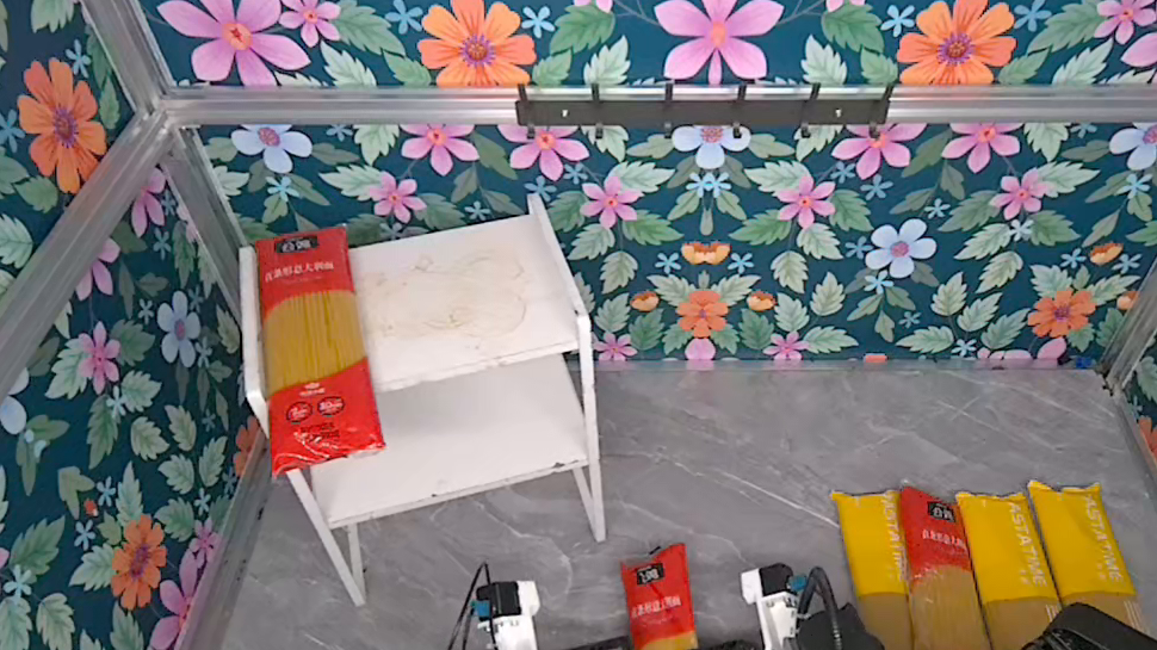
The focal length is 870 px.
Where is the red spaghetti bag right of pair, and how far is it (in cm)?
(320, 390), 72.1 cm
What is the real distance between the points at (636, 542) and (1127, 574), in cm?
56.9
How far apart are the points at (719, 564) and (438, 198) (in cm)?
56.0
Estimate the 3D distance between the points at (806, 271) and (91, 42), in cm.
82.7
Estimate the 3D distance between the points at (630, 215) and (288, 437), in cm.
54.7
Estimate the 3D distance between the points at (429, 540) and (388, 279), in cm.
34.7
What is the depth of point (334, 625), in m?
0.995
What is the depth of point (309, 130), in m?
0.992
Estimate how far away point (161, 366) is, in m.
1.005
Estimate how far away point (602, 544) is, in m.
1.048
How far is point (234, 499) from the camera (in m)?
1.154
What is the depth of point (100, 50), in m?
0.883
